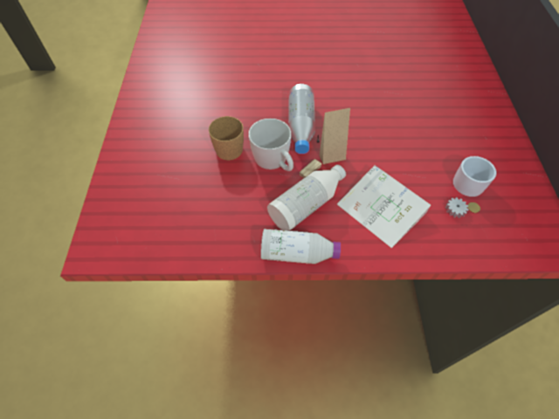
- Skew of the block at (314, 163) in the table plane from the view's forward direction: 43°
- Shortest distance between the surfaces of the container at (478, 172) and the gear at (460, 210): 1.0 in
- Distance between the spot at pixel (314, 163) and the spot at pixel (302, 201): 5.7 in
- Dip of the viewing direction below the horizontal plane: 57°
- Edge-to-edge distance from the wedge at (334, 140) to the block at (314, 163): 0.3 in
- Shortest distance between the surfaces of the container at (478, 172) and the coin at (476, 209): 0.6 in
